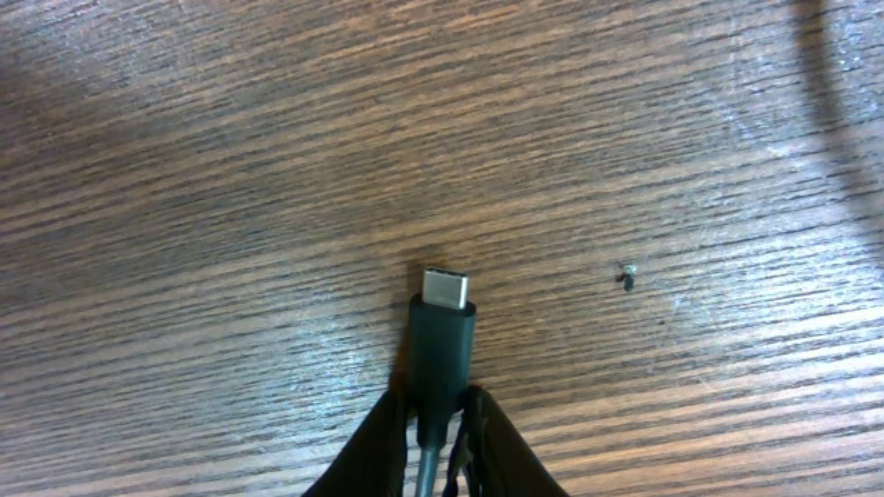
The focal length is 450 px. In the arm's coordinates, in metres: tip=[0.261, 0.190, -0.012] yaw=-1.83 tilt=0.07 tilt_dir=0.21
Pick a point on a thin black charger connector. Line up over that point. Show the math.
Thin black charger connector: at (439, 308)
Spot straight below the gripper: (436, 411)
Gap right in the picture: about 0.000 m
Gap up in the picture: about 0.026 m
Picture right, in the arm's axes = (cos(yaw), sin(yaw)) = (cos(-1.83), sin(-1.83)) = (-0.256, -0.967)
Picture up, in the arm's axes = (-sin(yaw), cos(yaw)) = (0.967, -0.256)
Move = gap right * picture right + gap up * picture up = 0.000 * (-0.256, -0.967) + 0.026 * (0.967, -0.256) = (0.025, -0.007) m
Goal = tip + move = (0.261, 0.190) + (0.025, -0.007) = (0.286, 0.183) m
Length of the move = sqrt(0.025^2 + (-0.007)^2) = 0.026 m
Lined up already (within 0.02 m)? 0.026 >= 0.02, so no
